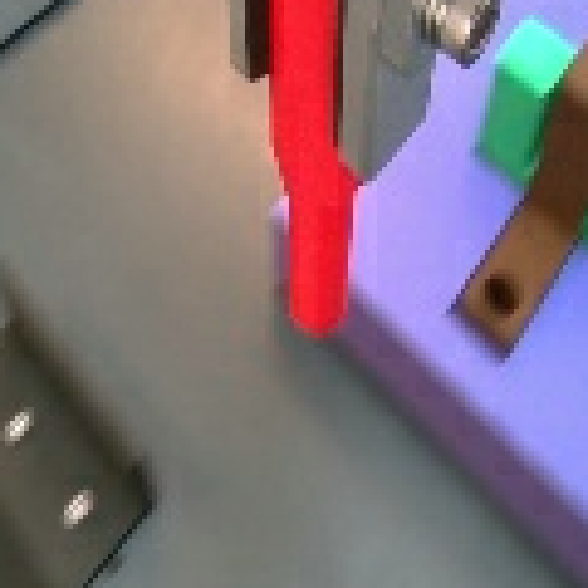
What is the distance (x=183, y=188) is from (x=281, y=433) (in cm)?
14.1

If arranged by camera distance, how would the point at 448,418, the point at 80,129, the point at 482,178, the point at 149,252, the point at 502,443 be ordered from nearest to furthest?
the point at 502,443 < the point at 448,418 < the point at 482,178 < the point at 149,252 < the point at 80,129

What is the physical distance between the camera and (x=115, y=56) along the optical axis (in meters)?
0.53

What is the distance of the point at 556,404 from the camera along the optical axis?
0.37 metres

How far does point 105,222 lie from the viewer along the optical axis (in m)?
0.47

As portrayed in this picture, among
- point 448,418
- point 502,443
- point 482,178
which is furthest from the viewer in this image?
point 482,178

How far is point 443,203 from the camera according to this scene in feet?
1.37

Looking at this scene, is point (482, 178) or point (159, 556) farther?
point (482, 178)

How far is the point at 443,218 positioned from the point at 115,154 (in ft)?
0.71

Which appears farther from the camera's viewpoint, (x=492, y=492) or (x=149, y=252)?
(x=149, y=252)

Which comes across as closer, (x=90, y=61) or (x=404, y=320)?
(x=404, y=320)

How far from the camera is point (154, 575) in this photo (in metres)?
0.39

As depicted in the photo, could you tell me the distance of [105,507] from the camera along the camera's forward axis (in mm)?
396

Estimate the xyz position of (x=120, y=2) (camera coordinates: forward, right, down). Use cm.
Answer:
(55.4, -12.8, -16.2)

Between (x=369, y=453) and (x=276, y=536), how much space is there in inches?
2.39

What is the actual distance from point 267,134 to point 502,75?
170 millimetres

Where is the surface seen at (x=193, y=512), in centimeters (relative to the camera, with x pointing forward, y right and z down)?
(40.3, -5.2, 8.5)

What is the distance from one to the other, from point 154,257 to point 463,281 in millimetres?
186

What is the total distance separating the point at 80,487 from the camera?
0.40m

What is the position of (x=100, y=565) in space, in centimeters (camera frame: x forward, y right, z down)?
(38.5, -9.6, 10.1)

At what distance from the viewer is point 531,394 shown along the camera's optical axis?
372 millimetres

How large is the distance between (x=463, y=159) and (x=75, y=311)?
0.23m

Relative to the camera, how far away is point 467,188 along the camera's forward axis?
1.384 ft
